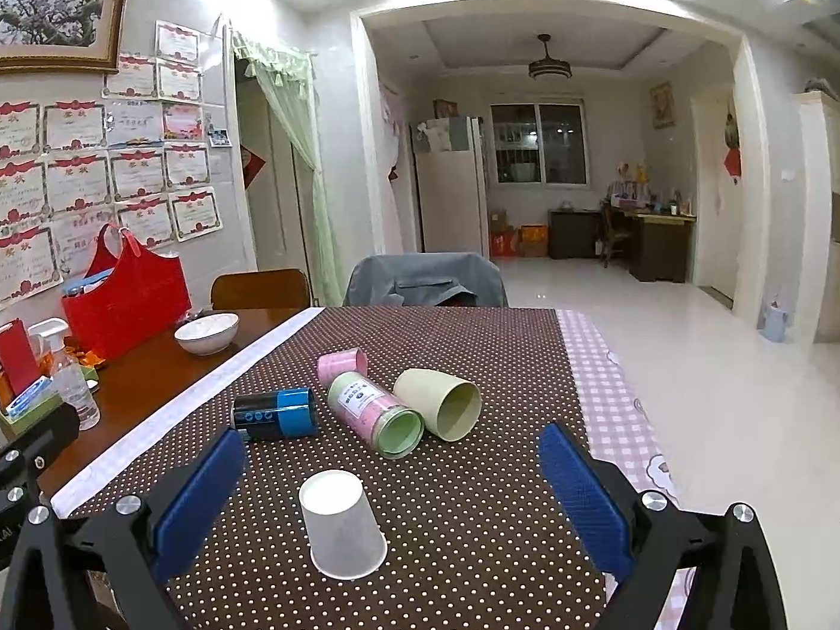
Distance of the pale green cup @ column 434, row 394 relative to the white paper cup @ column 347, row 542? A rough figure will do. Write numbers in words. -> Twenty-one centimetres
depth check: the white paper cup @ column 347, row 542 vs the pale green cup @ column 434, row 394, which is farther -> The pale green cup
Ignore everything else; how wide is the pale green cup @ column 434, row 394? A rough figure will do. Write numbers in words. -> Six centimetres
What is the length of the pale green cup @ column 434, row 394 at its widest or tallest, whichever is longer? A rough figure will do. Write numbers in words. -> Twelve centimetres
